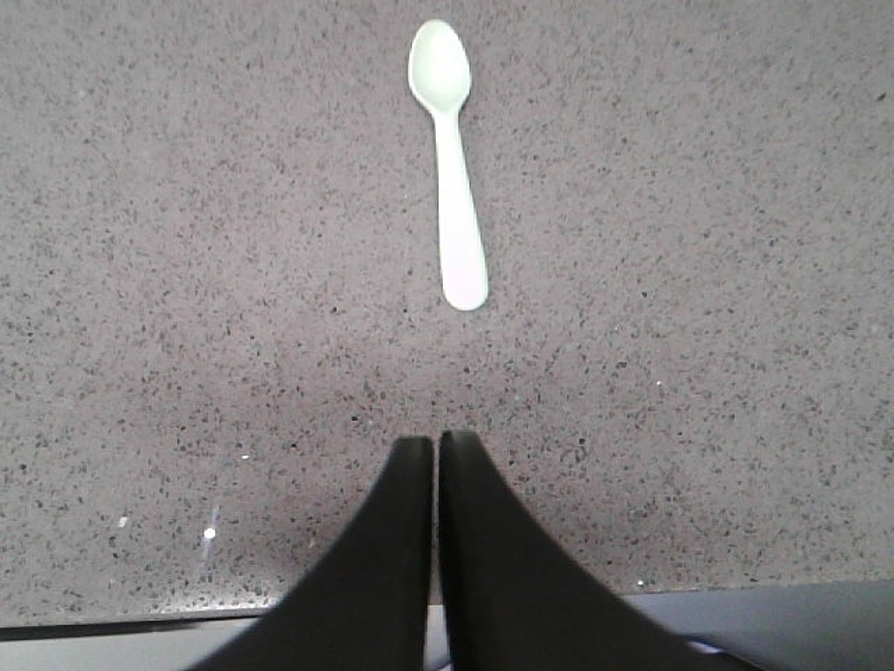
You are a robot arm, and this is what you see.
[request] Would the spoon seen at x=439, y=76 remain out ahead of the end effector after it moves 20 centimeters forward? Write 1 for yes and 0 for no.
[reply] 1
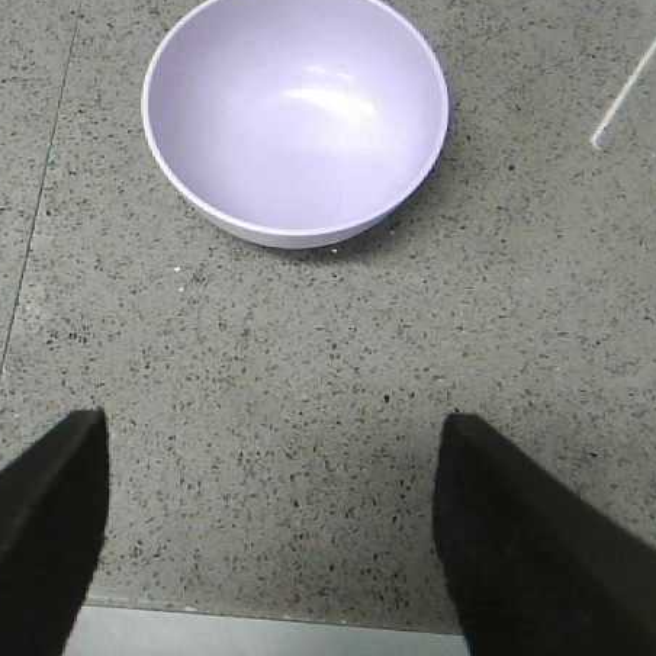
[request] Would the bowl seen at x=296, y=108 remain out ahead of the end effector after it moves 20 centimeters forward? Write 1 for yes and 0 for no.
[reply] 1
